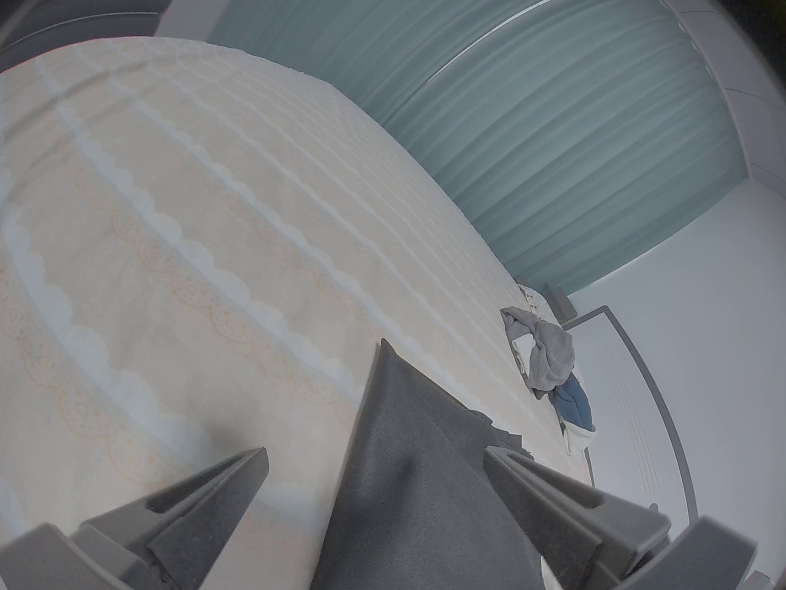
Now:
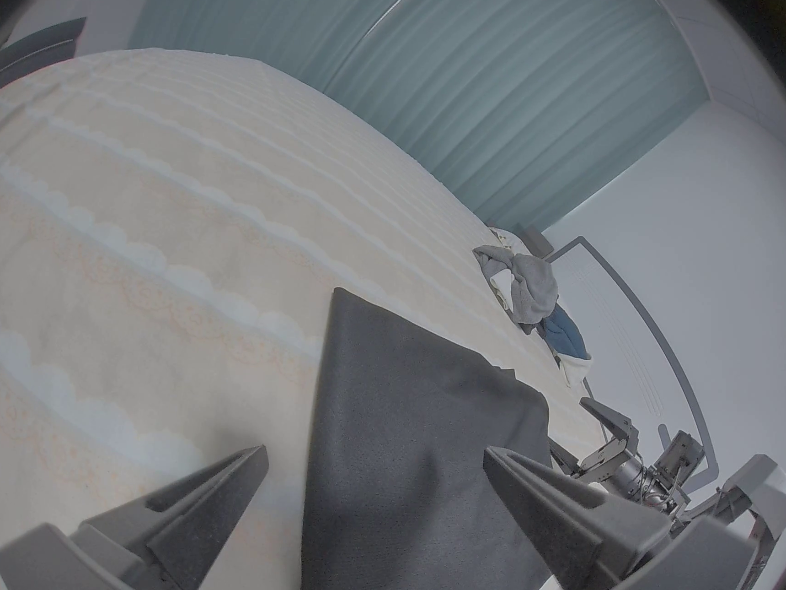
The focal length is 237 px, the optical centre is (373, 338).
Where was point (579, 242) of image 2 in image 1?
[603, 311]
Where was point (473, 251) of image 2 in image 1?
[501, 310]
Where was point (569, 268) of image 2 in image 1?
[589, 336]
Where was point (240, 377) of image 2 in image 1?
[304, 415]
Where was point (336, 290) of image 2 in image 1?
[382, 342]
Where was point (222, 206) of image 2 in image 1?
[299, 247]
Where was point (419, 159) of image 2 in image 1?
[463, 207]
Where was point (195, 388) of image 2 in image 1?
[268, 419]
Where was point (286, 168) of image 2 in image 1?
[353, 214]
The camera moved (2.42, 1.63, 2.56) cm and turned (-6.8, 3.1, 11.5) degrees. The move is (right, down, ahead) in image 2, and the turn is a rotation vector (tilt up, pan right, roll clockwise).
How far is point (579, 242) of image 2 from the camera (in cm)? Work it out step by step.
Same point in image 1: (603, 311)
Lens distortion: too large to triangulate
Estimated depth: about 112.2 cm
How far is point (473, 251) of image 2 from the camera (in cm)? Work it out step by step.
Same point in image 1: (501, 310)
Lens distortion: too large to triangulate
Estimated depth: about 54.3 cm
